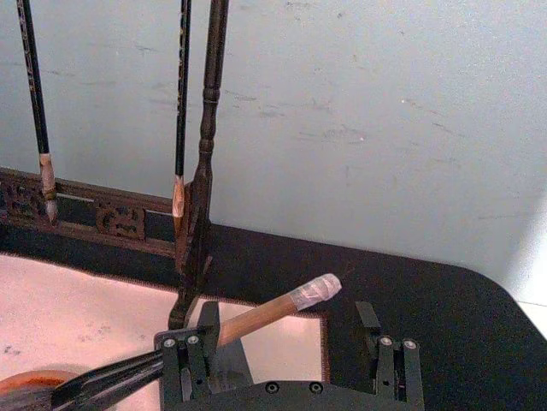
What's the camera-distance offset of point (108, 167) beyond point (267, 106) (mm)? 63 millimetres.
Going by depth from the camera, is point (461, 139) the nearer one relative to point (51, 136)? Yes.
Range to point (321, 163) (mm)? 442 millimetres.
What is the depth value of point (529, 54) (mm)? 359 millimetres.
